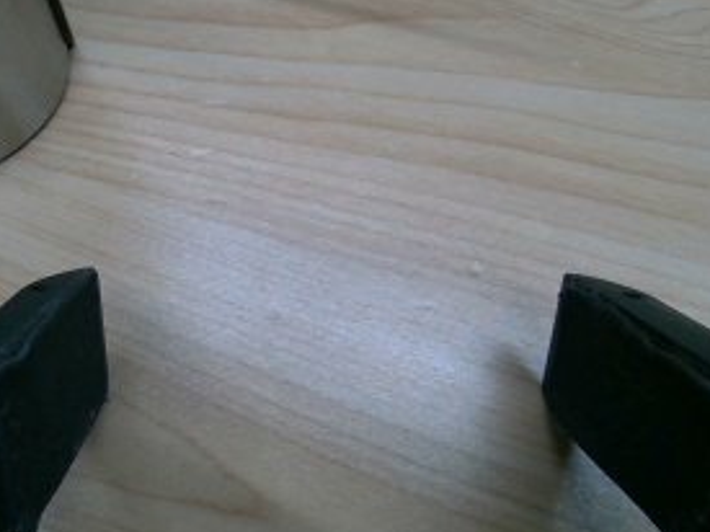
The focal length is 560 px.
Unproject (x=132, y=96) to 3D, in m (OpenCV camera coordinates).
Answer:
(-0.053, -0.041, 0.129)

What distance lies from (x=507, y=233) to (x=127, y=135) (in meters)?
0.09

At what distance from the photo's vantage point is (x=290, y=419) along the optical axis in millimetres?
98

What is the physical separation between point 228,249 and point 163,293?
0.62 inches

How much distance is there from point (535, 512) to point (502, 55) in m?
0.11

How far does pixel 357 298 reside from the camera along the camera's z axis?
111 mm

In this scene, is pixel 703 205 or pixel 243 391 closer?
pixel 243 391

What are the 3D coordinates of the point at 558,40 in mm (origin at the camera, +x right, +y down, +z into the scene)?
(52, -58, 154)

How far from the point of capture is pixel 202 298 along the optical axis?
10.7cm

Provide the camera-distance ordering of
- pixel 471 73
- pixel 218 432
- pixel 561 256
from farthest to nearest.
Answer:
pixel 471 73
pixel 561 256
pixel 218 432

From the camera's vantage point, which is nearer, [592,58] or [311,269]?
[311,269]

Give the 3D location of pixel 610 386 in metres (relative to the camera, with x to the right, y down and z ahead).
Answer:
(0.034, 0.016, 0.080)

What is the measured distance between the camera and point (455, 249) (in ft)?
0.39

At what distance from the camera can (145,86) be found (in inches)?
5.18

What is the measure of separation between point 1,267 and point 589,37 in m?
0.15

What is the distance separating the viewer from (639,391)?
0.246 ft

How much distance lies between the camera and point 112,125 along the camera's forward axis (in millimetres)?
125

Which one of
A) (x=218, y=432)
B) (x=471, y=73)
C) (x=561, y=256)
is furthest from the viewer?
(x=471, y=73)

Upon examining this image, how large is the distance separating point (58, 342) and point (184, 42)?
98mm

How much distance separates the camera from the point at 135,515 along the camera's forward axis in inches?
3.41

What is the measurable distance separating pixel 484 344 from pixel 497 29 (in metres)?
0.09

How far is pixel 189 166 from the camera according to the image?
0.399 ft

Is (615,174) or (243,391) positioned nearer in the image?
(243,391)
